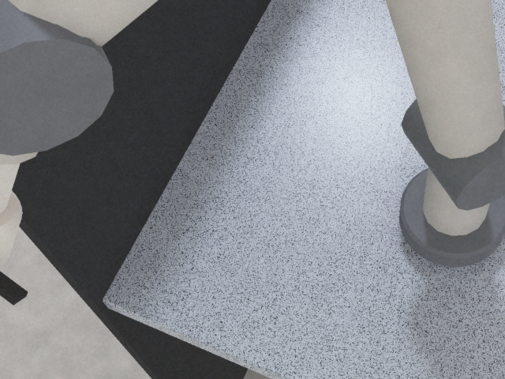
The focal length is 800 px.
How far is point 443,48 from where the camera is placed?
23.48 inches

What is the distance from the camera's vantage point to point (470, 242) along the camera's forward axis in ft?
3.08

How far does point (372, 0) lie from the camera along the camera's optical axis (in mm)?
1174

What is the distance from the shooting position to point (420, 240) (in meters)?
0.95

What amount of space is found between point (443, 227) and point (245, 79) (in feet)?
1.21

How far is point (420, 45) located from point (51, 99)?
11.00 inches

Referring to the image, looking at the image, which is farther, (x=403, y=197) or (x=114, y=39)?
(x=403, y=197)

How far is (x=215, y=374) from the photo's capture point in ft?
5.22

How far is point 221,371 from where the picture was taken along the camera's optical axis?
1622 mm

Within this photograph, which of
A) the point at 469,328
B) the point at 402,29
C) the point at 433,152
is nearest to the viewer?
the point at 402,29

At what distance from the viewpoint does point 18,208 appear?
0.58 m

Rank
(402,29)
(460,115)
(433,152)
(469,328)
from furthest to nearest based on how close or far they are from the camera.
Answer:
(469,328), (433,152), (460,115), (402,29)

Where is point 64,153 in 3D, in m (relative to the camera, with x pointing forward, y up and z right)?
(0.806, 0.036, -0.190)

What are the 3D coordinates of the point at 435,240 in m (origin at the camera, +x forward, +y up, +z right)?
(0.945, -0.060, 0.216)

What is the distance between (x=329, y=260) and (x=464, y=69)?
1.343ft

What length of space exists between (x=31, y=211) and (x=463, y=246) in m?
0.49

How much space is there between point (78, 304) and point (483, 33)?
1531 mm

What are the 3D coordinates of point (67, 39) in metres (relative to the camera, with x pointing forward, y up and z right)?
(0.451, 0.084, -0.104)

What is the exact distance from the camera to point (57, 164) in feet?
2.63

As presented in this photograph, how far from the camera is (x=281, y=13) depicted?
118.3 centimetres

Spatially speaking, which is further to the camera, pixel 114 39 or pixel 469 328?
pixel 469 328

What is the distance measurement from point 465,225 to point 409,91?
24.7cm
